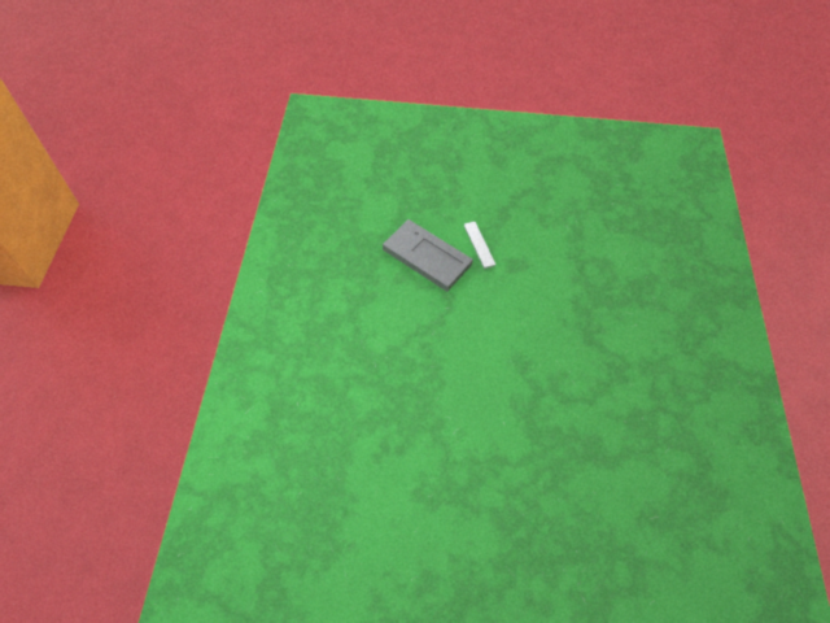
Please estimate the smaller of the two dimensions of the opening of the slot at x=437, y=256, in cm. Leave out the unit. 4
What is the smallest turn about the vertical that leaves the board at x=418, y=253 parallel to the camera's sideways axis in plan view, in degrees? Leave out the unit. 38
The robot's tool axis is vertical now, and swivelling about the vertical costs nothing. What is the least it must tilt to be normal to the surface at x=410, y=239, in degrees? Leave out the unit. 2
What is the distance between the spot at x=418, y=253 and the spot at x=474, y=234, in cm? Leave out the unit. 11
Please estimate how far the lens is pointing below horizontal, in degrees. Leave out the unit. 58
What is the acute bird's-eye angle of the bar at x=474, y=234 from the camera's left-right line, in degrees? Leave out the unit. 72
